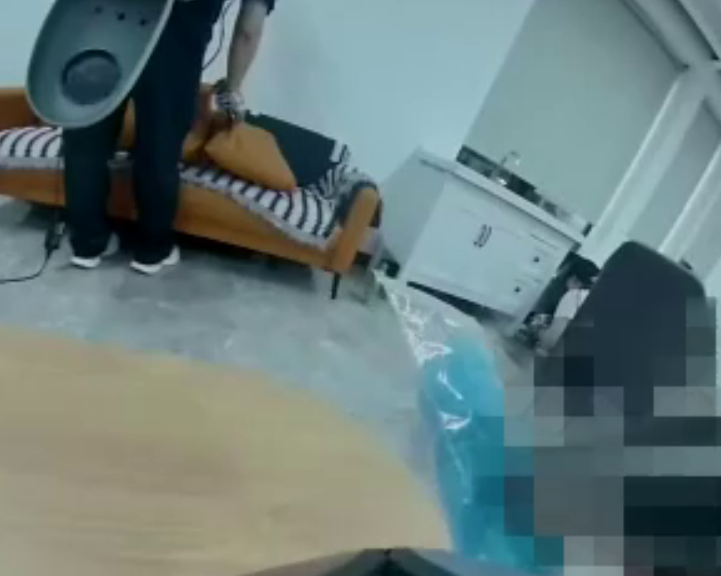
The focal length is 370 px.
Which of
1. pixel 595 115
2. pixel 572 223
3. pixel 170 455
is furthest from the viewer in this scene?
pixel 572 223

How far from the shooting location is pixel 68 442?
9.16 inches

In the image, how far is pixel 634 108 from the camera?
2.417 meters

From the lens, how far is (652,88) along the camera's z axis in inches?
92.72

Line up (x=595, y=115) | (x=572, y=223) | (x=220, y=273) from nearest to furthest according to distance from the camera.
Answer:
(x=220, y=273)
(x=595, y=115)
(x=572, y=223)

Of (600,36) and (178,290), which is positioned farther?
(600,36)

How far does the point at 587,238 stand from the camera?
2.926 meters

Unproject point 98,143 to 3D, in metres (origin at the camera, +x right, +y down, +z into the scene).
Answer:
(-0.836, -0.494, 1.088)

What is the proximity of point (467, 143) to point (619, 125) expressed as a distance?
4.309 feet

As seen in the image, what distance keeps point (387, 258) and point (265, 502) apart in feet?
7.008

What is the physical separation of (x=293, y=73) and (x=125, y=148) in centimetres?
91.2

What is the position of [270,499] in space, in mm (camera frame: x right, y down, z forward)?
(-73, 165, 262)

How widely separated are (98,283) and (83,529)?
124.8 centimetres

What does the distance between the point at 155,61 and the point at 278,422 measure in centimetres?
117.6

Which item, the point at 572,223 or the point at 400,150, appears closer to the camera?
the point at 400,150

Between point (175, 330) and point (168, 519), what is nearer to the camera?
point (168, 519)

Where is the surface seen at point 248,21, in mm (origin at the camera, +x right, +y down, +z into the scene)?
(-386, -935, 1196)

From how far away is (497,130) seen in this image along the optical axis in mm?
2311

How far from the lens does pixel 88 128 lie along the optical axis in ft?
3.439

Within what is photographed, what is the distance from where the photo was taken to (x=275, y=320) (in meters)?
1.405

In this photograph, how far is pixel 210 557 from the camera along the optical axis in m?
0.202

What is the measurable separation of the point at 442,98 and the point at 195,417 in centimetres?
220.1

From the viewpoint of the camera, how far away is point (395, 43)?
73.74 inches
